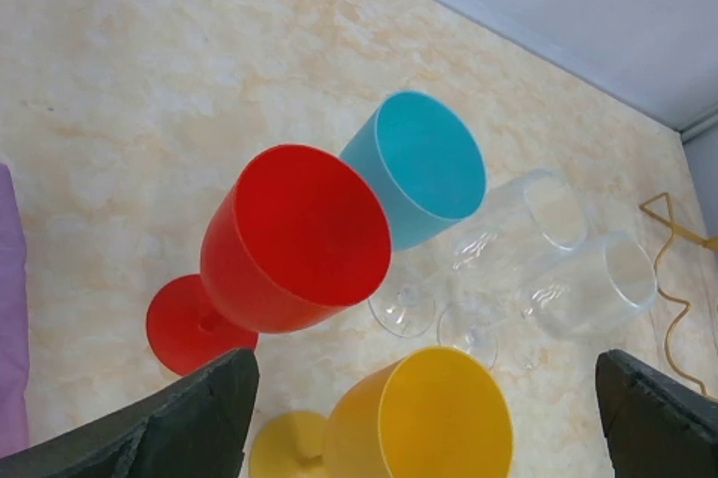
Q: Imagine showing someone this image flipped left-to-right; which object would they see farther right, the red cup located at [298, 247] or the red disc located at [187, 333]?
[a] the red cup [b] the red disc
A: [b] the red disc
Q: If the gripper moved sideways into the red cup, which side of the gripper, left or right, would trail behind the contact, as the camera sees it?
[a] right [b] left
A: [a] right
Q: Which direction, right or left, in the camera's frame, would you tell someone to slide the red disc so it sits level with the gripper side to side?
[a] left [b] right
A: [b] right
